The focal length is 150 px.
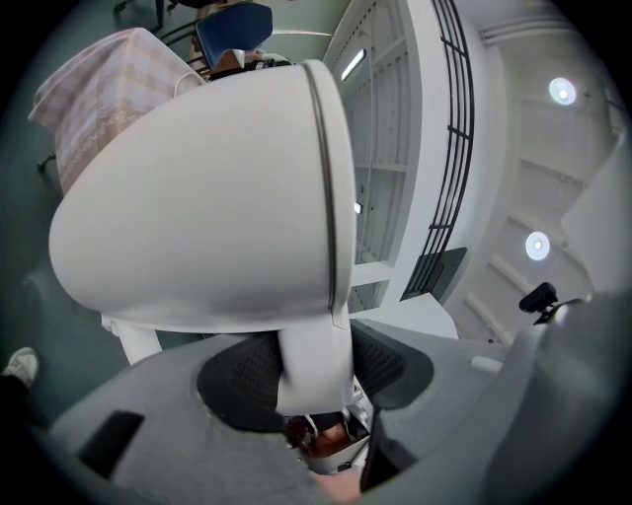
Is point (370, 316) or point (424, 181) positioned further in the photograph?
point (370, 316)

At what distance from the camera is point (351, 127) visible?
3164 millimetres

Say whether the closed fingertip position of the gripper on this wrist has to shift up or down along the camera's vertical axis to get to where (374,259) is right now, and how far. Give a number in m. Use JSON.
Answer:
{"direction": "down", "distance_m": 0.163}

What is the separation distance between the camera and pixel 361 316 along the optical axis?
2.58m

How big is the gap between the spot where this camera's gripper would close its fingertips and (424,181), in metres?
2.13

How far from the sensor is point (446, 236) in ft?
7.60

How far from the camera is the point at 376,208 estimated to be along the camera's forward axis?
9.525 feet

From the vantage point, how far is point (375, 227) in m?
3.05

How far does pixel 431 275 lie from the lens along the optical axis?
283.8 cm

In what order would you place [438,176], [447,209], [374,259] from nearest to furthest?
[438,176]
[447,209]
[374,259]

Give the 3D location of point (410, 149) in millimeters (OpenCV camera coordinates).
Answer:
(1138, -1231, 1430)

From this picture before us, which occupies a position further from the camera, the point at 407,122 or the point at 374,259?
the point at 374,259

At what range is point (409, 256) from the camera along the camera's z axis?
6.985 ft

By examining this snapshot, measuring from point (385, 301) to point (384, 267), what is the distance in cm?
82.9

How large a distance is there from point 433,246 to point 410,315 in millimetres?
1408

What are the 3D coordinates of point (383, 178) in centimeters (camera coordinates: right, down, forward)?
(124.1, -134.5, 247.0)

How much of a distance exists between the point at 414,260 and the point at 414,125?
6.403ft

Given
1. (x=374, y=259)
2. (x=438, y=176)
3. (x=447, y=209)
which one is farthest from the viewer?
(x=374, y=259)

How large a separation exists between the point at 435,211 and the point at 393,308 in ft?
6.42

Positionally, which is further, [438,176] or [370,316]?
[370,316]

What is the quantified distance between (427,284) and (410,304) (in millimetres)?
731

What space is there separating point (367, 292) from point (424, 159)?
2734 millimetres

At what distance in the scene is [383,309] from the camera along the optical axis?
8.796 ft

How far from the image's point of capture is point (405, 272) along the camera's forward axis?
2.31 m

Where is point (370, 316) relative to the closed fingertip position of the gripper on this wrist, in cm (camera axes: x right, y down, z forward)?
(100.6, 118.2, 245.9)

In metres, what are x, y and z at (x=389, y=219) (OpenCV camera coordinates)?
(1.333, -0.567, 2.537)
